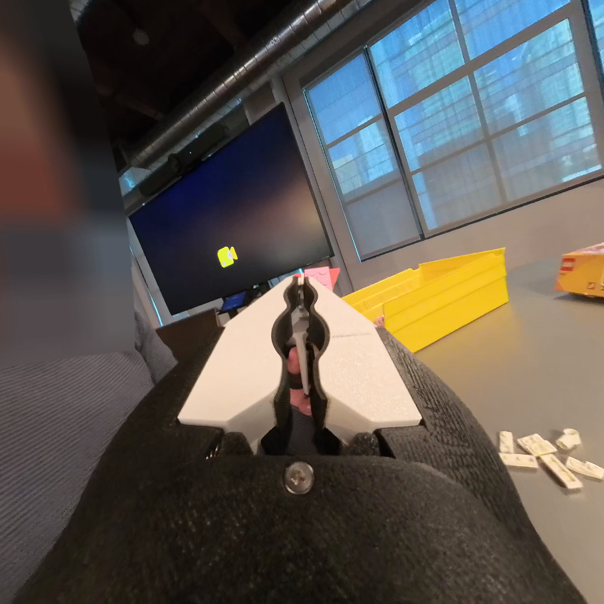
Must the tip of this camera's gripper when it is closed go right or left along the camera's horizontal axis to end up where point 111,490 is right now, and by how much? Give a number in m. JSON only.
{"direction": "left", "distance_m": 0.039}

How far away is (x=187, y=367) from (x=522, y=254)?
10.474 ft

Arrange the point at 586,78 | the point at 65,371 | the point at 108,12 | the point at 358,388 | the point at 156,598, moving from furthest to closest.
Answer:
the point at 586,78
the point at 108,12
the point at 65,371
the point at 358,388
the point at 156,598

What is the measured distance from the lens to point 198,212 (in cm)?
193.2

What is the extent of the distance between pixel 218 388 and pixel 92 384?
28.6cm

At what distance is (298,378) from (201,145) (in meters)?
1.981

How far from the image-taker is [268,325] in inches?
3.82

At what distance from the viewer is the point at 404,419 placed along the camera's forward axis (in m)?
0.065

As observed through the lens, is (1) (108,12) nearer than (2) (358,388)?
No

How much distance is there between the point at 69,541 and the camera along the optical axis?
0.045 meters

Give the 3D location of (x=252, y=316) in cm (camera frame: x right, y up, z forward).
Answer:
(-2.0, -0.6, 10.2)

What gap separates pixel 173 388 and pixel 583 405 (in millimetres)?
322

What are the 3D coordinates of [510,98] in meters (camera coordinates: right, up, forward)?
(1.885, 1.845, 2.295)

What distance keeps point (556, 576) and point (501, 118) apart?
3.404m

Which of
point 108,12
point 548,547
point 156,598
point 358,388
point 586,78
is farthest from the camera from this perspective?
point 586,78

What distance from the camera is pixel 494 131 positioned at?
2381 millimetres

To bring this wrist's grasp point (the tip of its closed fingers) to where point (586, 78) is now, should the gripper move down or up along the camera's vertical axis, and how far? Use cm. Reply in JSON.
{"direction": "up", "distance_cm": 183.3}

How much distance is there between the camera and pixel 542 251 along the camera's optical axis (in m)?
2.351

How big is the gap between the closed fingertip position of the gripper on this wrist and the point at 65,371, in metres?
0.271

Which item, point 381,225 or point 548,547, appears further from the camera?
point 381,225

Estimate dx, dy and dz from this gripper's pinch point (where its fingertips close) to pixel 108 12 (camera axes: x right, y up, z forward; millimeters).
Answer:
(-1460, 2169, 1759)

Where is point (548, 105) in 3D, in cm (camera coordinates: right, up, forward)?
(215.2, 171.5, 221.2)

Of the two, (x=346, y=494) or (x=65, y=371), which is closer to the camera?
(x=346, y=494)

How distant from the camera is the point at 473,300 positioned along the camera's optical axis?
451 millimetres

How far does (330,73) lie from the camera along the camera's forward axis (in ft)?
9.018

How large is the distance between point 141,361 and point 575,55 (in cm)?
368.9

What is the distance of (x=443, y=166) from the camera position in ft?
8.481
